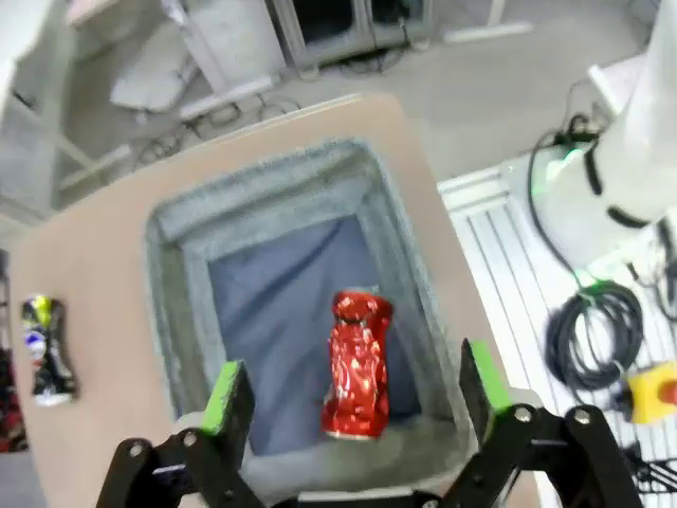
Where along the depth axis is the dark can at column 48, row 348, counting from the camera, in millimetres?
344 mm

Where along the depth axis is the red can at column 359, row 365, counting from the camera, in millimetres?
301 mm

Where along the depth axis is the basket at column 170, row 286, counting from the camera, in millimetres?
337 mm

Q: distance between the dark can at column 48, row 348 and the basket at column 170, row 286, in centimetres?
19.4 cm

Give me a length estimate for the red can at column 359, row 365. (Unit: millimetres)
120 mm

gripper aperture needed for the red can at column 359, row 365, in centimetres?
4.6 cm

